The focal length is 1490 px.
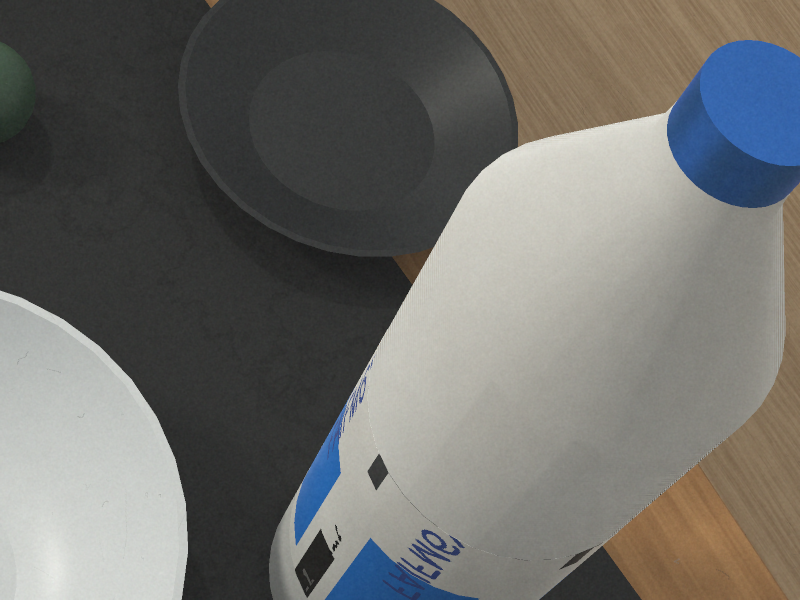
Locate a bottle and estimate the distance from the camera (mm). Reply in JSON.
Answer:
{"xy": [562, 351], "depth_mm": 329}

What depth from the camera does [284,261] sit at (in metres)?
0.610

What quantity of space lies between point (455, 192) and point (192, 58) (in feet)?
0.405

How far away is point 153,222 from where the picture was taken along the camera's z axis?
0.603 meters

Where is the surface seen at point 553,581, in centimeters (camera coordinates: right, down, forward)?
(4.5, 8.3, 44.0)

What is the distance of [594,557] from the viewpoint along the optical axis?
1.918 feet

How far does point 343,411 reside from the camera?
0.458 meters

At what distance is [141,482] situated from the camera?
510mm

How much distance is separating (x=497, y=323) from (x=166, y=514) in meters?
0.201

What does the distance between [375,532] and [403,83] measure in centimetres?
28.3

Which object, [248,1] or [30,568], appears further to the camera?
[248,1]

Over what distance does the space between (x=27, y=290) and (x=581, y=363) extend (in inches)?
12.14

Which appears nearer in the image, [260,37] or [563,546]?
[563,546]

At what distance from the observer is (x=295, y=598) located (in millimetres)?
517

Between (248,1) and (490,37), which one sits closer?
(248,1)

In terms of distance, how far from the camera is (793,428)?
1.446 metres

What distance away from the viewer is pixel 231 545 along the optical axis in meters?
0.549

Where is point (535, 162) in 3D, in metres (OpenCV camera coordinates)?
(0.032, -0.032, 0.346)
